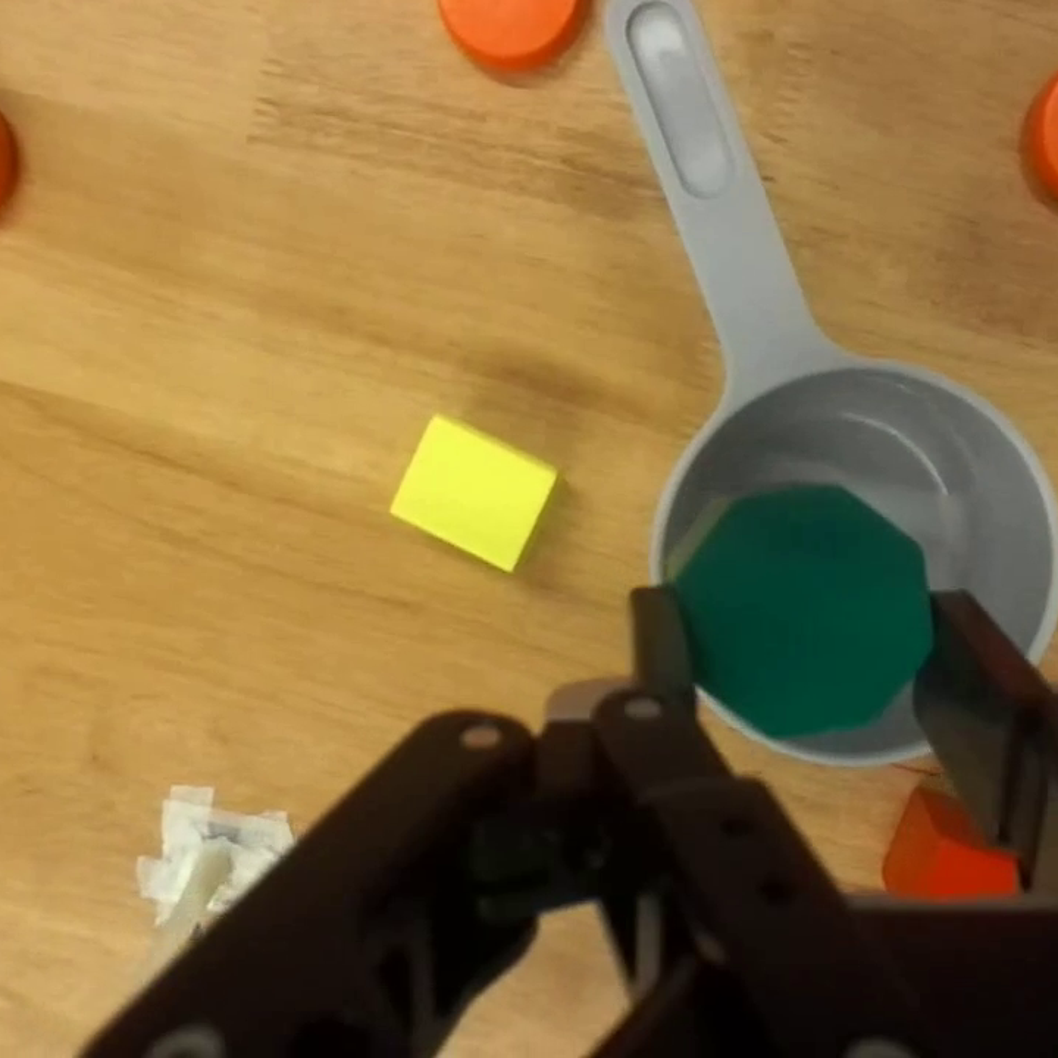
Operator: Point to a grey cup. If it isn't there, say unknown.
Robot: 1042,484
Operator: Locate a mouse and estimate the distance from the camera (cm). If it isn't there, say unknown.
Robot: unknown
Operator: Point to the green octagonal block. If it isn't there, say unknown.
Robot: 800,573
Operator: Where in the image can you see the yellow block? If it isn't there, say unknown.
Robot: 473,491
